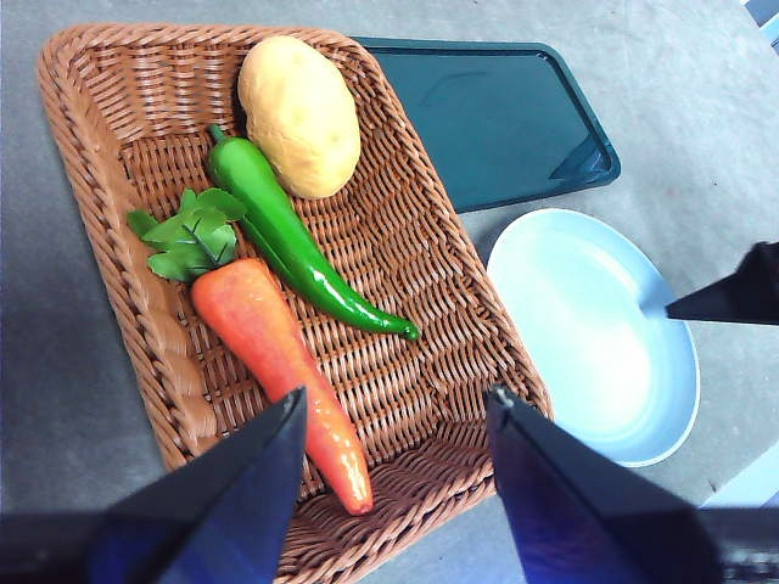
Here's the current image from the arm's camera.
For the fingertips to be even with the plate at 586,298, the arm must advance 0.30 m.
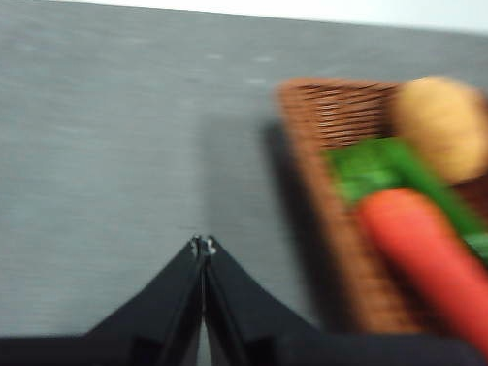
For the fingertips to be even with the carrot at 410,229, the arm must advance 0.11 m.
